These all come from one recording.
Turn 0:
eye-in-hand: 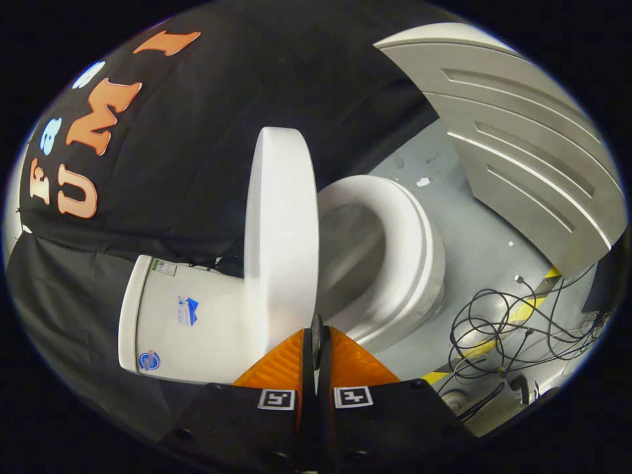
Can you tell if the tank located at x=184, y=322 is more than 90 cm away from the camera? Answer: No.
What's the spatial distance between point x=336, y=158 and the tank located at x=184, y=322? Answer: Approximately 104.0 cm.
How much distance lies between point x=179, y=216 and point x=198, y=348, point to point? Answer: Approximately 84.6 cm.
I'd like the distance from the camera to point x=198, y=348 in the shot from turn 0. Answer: Approximately 35.2 cm.
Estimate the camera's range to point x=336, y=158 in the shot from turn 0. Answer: Approximately 103.7 cm.
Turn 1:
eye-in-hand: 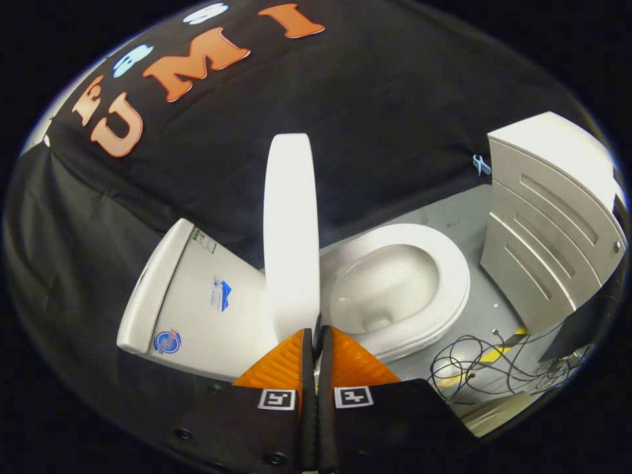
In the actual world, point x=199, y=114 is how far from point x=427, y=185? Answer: Approximately 126.7 cm.
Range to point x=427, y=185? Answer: Approximately 111.9 cm.
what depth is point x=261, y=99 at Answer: Approximately 64.6 cm.
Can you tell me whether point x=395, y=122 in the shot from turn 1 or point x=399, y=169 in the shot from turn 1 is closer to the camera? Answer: Point x=395, y=122 in the shot from turn 1.
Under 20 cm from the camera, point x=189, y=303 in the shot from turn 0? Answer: No.
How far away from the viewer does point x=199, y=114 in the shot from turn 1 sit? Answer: Approximately 62.2 cm.
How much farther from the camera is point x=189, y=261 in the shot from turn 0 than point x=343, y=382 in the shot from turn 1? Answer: 115.3 cm.
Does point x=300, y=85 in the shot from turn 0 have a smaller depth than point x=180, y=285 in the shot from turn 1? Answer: No.
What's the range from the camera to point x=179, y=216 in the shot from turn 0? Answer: Approximately 93.9 cm.
